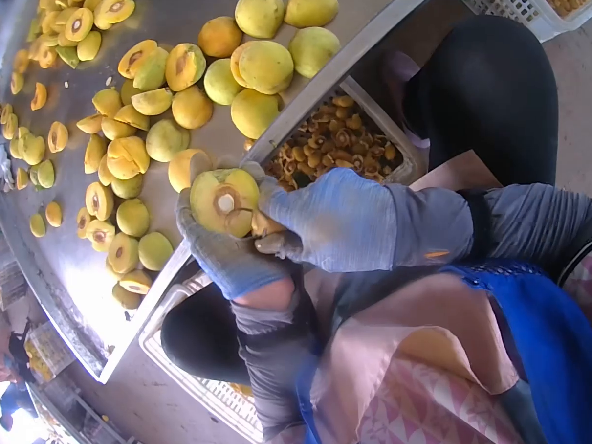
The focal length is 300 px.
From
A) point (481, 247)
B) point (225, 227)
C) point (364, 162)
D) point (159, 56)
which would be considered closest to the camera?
point (481, 247)

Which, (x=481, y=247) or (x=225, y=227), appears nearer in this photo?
(x=481, y=247)

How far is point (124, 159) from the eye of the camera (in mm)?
372

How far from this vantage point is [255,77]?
0.297m

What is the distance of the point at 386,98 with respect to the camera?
0.637 m

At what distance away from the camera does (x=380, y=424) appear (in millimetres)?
176

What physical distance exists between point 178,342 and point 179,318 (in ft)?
0.132

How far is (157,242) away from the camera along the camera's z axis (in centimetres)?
44.1

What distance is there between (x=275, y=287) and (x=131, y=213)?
0.314 metres

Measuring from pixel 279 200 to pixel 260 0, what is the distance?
0.252 meters

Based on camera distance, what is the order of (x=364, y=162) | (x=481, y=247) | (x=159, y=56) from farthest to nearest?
(x=364, y=162)
(x=159, y=56)
(x=481, y=247)

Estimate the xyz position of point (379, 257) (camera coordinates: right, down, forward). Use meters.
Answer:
(0.068, 0.029, 0.237)

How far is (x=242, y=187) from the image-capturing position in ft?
0.896

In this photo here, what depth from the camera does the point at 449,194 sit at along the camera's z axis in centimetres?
24.2

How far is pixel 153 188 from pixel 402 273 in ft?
1.297

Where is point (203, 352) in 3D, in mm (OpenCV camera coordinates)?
(-141, 196, 408)

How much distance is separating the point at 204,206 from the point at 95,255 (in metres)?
0.444

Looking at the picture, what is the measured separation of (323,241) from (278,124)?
5.63 inches

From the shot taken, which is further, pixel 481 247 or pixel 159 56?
pixel 159 56

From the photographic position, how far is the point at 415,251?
0.236 m

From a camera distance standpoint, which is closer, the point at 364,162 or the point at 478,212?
the point at 478,212

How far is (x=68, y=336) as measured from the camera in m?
0.636

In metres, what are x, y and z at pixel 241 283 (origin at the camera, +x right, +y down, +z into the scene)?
(-0.049, 0.054, 0.261)
